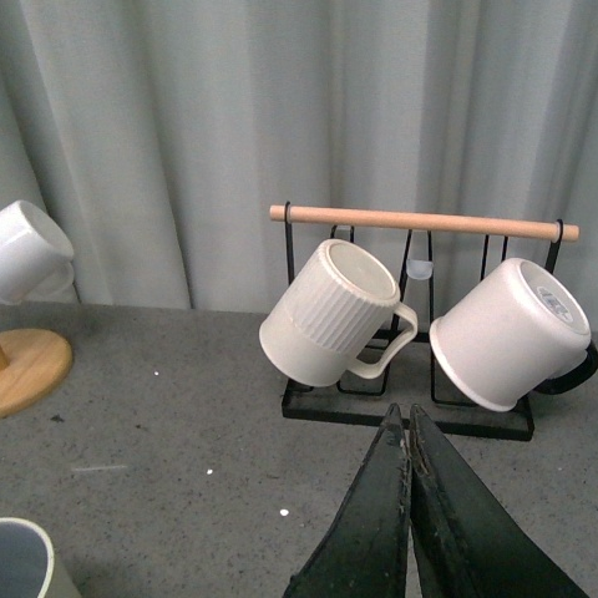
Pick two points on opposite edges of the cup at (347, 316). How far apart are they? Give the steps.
Actual span ≈ 11.5 cm
Opposite edges: (300, 382), (384, 266)
Span in the image = sqrt((384 - 300)^2 + (382 - 266)^2) = 143 px
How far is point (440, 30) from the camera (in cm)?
42.7
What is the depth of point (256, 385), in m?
0.490
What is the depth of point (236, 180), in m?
0.506
